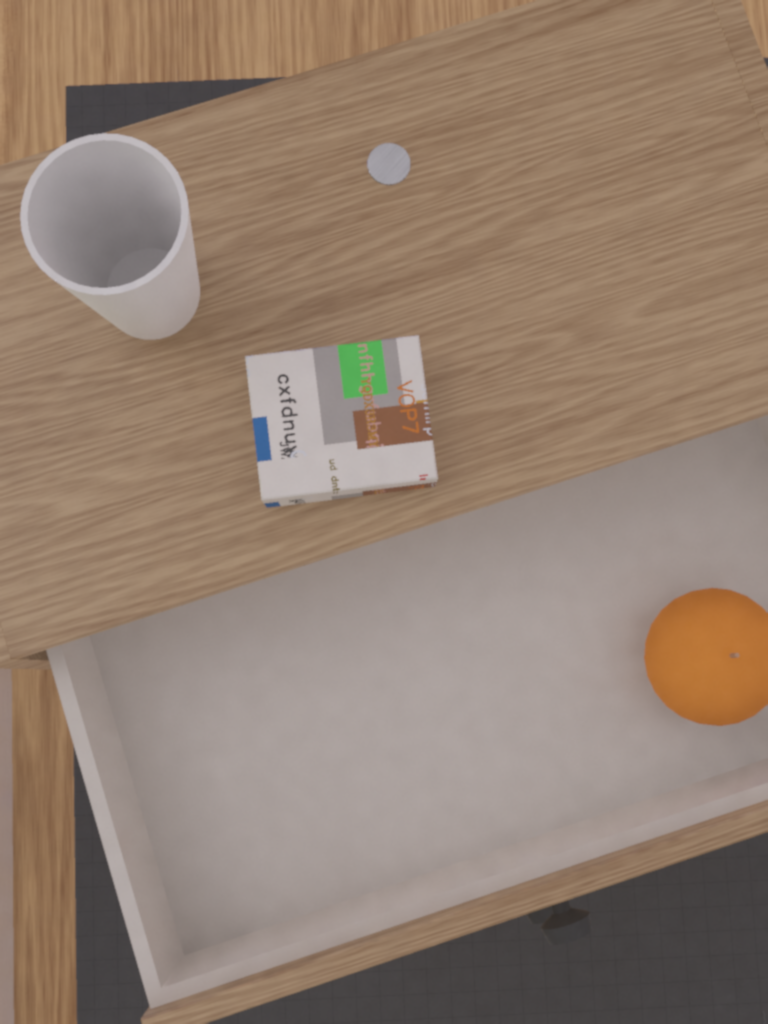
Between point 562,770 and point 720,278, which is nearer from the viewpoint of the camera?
point 720,278

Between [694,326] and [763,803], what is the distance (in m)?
0.249

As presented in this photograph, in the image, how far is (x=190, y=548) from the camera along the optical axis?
2.077 ft

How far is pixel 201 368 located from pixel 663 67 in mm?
294

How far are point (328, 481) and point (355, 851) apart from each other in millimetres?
239

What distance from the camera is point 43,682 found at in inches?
72.54

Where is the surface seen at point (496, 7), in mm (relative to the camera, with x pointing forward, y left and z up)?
(1982, -178, 800)

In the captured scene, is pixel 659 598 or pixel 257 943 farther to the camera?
pixel 659 598

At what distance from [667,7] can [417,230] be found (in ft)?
0.602

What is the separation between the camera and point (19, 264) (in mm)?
652

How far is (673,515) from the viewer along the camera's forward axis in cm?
74.7

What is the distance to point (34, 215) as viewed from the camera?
0.547 metres

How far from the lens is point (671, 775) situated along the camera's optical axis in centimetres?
72.8

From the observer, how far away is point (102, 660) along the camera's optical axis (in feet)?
2.411

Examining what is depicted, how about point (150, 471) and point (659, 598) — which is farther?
point (659, 598)

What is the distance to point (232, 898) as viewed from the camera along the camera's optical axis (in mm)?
718

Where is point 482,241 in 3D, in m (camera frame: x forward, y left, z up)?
(0.655, -0.052, 0.142)
